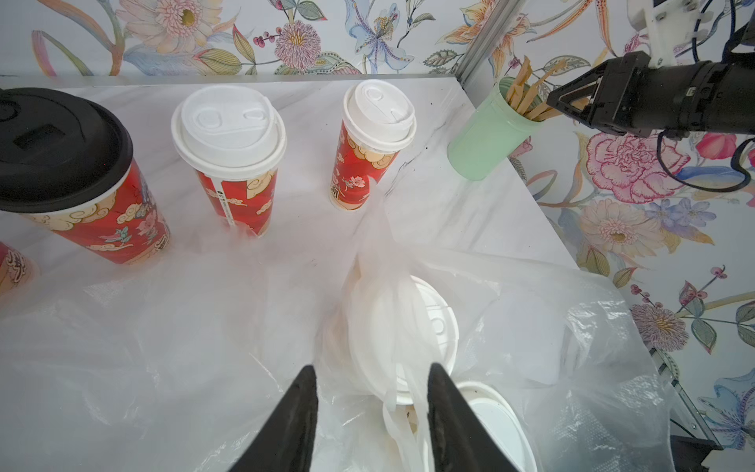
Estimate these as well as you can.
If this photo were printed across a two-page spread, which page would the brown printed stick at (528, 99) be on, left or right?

Right

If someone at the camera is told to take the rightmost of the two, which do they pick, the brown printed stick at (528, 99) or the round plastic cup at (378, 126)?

The brown printed stick

